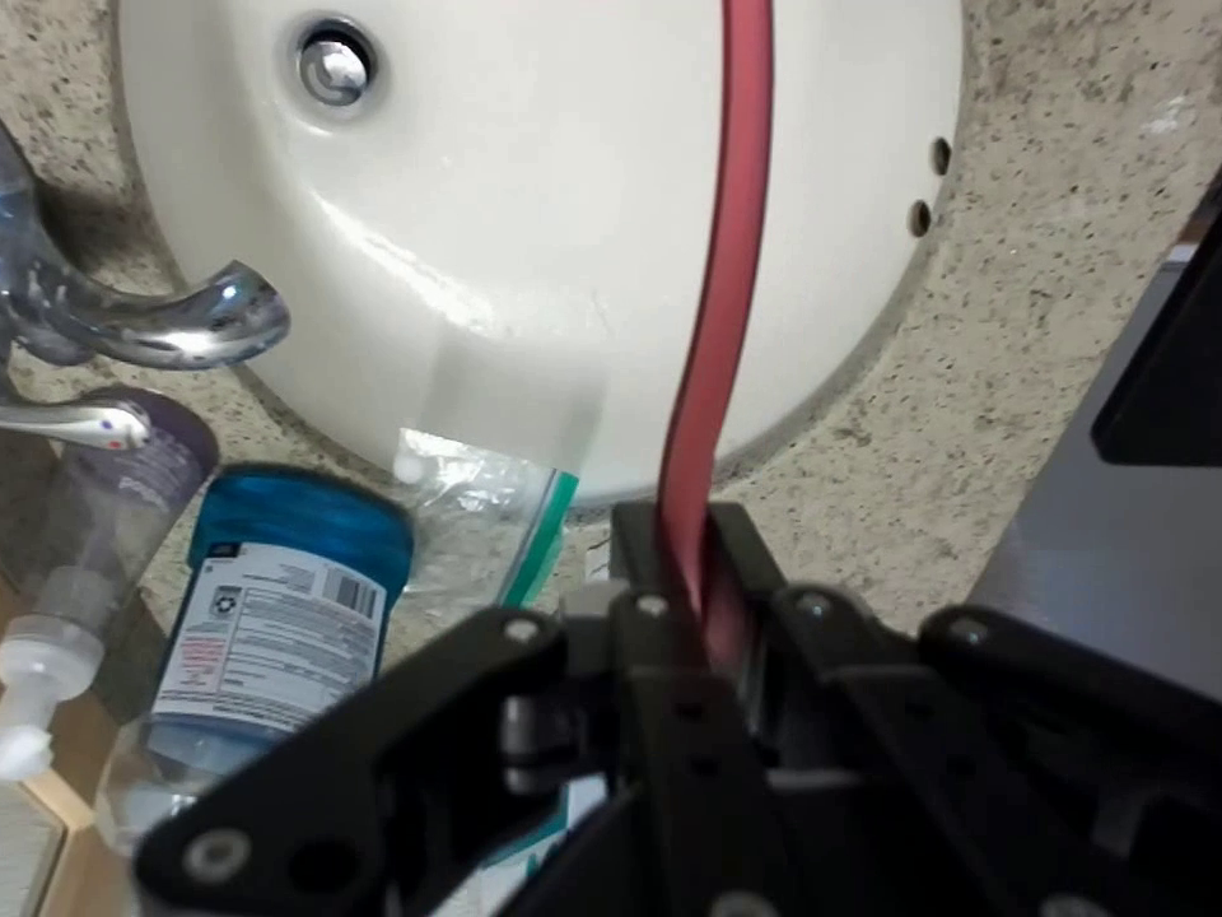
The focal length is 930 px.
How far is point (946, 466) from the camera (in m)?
0.500
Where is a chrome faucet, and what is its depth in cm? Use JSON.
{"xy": [8, 275], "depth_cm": 37.4}
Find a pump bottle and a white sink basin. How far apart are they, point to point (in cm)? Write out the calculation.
Pump bottle: pixel (110, 511), depth ~ 47.0 cm
White sink basin: pixel (509, 167), depth ~ 51.2 cm
Offset in the image plane ~ 27.4 cm
Depth offset = 51.2 - 47.0 = 4.2 cm
Total distance = sqrt(offset in the image plane**2 + depth offset**2) = sqrt(27.4**2 + 4.2**2) = 27.7 cm
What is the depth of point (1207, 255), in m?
0.471
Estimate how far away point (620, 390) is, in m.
0.576
